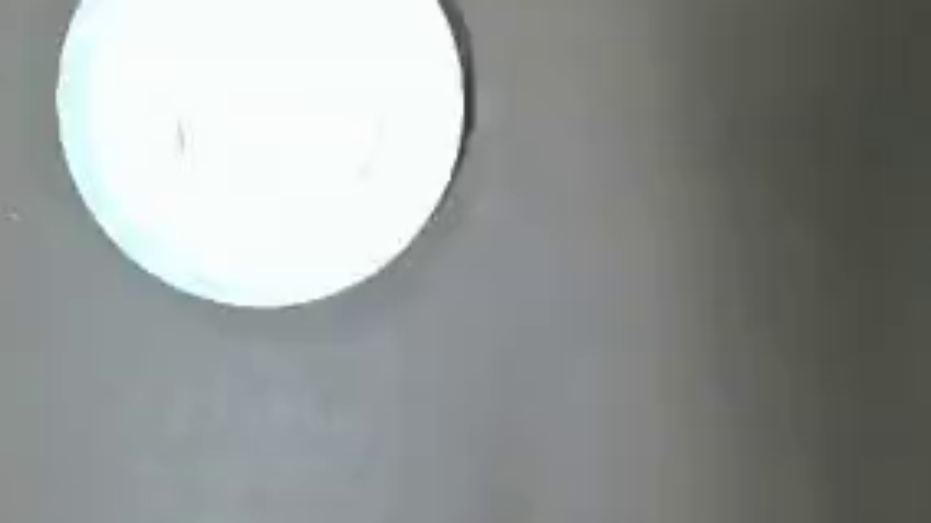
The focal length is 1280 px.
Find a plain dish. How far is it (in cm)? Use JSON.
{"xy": [264, 103], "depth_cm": 59.0}
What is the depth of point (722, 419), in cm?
60.1
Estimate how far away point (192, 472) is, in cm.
61.6
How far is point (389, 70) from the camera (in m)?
0.58
